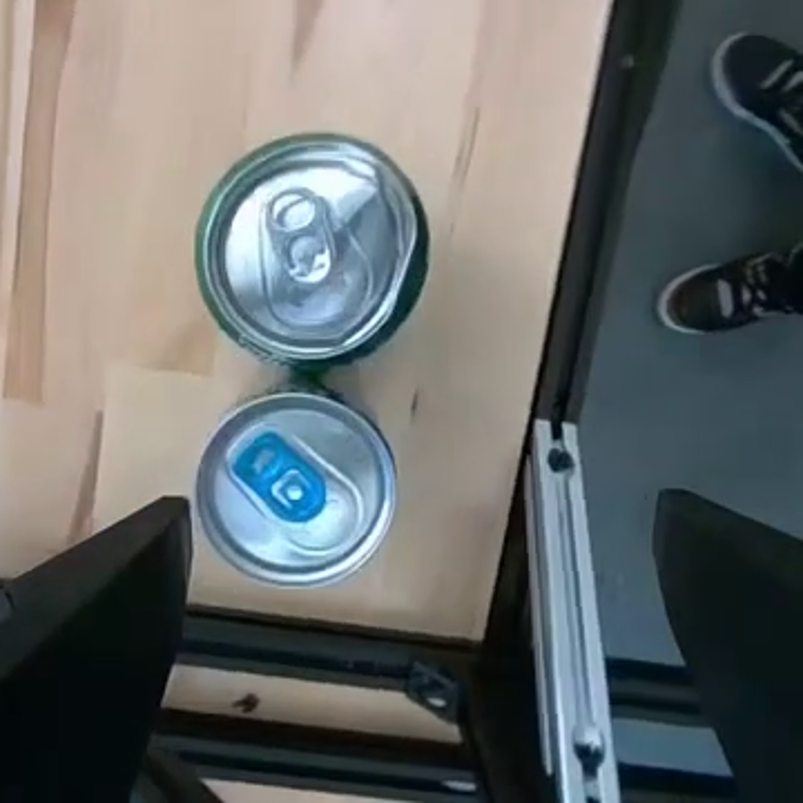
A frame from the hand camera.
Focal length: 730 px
For pointing at the green-rimmed can located at (308, 246), the required shift in the wrist image is up.
To be level with the green-rimmed can located at (308, 246), the gripper must still advance 87 mm.
The arm's lateral step to align the jaws with the green-rimmed can located at (308, 246) is 20 mm to the left.
